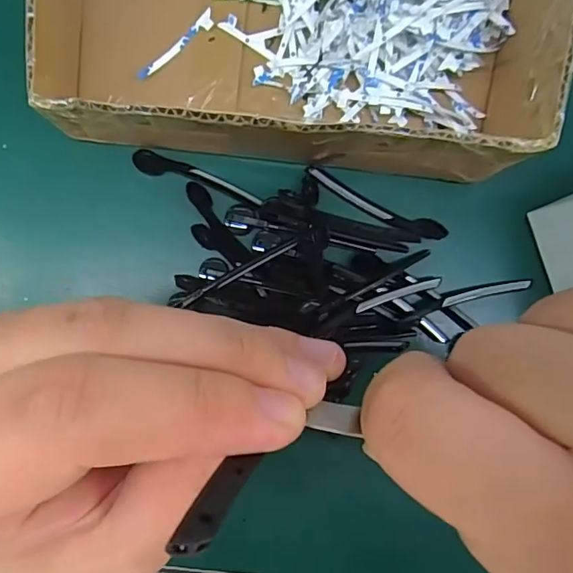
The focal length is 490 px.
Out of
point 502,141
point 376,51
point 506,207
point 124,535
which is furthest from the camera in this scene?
point 506,207

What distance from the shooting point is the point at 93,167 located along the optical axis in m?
0.247

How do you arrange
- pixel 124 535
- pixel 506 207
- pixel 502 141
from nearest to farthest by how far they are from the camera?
1. pixel 124 535
2. pixel 502 141
3. pixel 506 207

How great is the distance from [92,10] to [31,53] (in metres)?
0.057

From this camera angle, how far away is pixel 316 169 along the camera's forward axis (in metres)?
0.256

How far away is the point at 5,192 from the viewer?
0.244m

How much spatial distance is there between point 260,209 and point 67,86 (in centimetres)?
10.7

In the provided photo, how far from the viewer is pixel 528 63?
9.11 inches

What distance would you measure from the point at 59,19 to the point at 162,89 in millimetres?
56

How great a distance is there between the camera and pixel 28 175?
0.245m

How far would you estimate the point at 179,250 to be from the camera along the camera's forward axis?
0.250 metres

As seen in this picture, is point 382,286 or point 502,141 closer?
point 502,141

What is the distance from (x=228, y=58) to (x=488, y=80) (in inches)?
4.85

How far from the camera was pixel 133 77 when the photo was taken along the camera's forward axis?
0.785 feet

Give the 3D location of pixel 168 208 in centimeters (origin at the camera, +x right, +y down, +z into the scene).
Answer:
(-6.1, -3.8, 25.0)

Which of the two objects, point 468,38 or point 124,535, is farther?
point 468,38

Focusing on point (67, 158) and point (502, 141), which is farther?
point (67, 158)

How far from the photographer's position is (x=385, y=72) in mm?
244

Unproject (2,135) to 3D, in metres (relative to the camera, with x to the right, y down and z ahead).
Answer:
(-0.142, -0.074, 0.244)

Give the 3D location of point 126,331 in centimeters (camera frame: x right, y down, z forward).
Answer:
(-3.0, 0.9, 8.9)

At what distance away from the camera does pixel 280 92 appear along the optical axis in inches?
9.93

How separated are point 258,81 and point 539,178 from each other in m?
0.144

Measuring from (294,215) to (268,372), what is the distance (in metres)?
0.164
